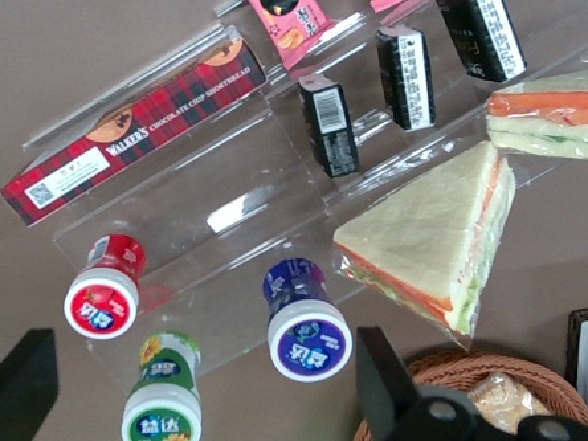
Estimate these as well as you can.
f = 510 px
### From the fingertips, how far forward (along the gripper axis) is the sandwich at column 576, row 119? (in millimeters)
190 mm

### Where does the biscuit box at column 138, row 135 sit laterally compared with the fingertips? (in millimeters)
76 mm to the left

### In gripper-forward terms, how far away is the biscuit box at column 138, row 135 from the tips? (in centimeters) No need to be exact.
26 cm

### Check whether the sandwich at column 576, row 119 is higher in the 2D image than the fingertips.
yes

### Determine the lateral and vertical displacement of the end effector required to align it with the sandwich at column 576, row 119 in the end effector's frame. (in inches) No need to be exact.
9 in to the right, 2 in up

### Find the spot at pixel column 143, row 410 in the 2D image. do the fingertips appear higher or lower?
higher

